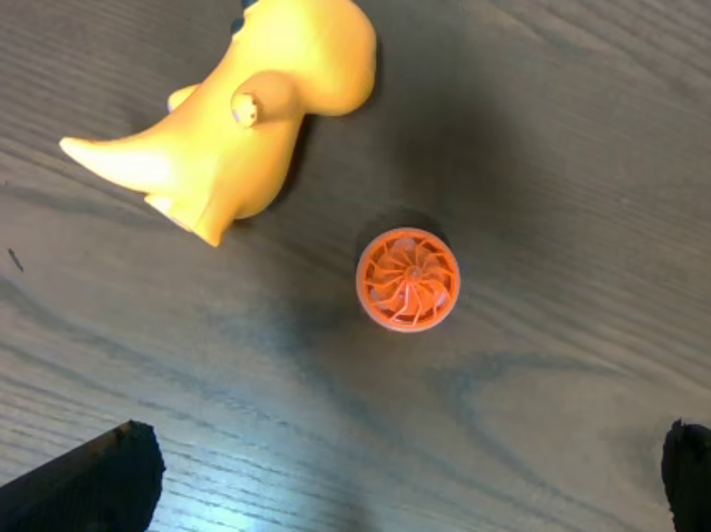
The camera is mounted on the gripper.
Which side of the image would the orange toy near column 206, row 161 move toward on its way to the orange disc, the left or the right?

right

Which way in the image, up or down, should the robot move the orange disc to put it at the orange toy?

up

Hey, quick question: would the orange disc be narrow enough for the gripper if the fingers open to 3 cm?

no

